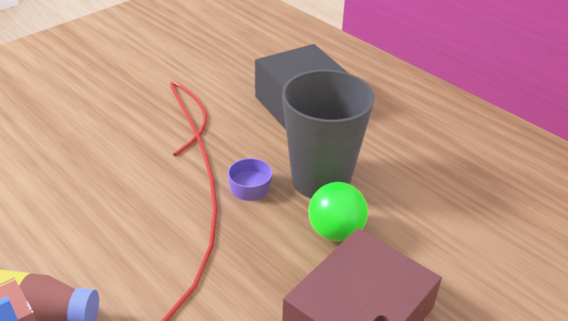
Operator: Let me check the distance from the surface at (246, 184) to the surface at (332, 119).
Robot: 4.2 inches
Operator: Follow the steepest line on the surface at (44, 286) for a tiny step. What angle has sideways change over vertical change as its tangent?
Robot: 70°
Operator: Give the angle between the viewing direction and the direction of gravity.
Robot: 50°
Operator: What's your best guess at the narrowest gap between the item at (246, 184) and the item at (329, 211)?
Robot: 2.1 inches
